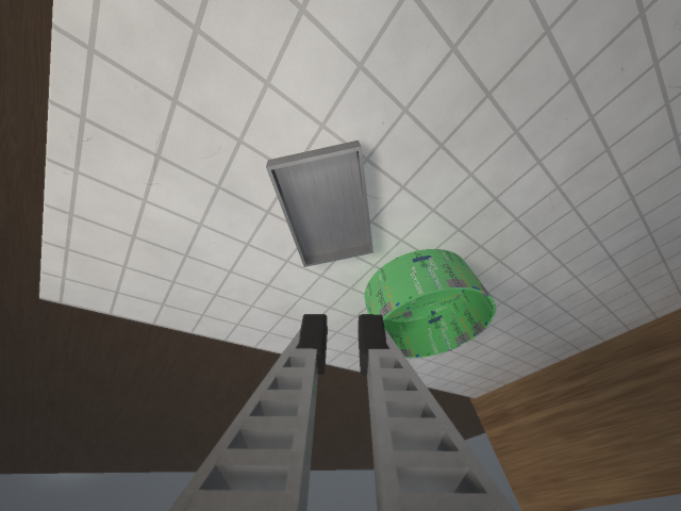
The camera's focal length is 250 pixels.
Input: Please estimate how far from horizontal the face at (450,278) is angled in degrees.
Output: 89 degrees
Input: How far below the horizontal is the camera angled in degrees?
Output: 48 degrees
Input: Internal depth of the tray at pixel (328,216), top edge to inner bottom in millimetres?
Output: 11 mm
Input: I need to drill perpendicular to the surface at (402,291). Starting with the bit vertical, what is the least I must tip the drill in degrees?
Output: 89 degrees
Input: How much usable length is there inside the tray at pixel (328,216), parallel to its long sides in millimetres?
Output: 95 mm
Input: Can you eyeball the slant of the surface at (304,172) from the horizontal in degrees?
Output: 0 degrees
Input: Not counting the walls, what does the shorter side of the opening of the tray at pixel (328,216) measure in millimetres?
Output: 63 mm
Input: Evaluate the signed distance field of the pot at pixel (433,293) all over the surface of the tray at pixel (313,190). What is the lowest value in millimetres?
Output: 34 mm
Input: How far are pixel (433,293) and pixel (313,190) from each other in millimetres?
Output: 197 mm
